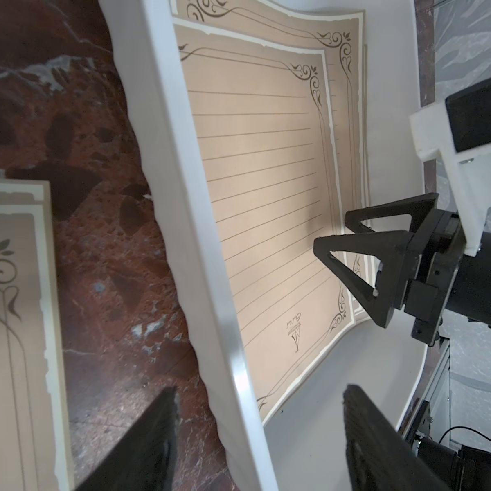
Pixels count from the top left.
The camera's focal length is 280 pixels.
Work out how much the end effector should move sideways and vertically to point at the sheet at (256, 84). (in cm)
=> Left 0.3 cm / up 9.5 cm.
If the end effector travels 7.6 cm straight along where it's pointed, does it stop short of the sheet at (256, 84)?
=> Yes.
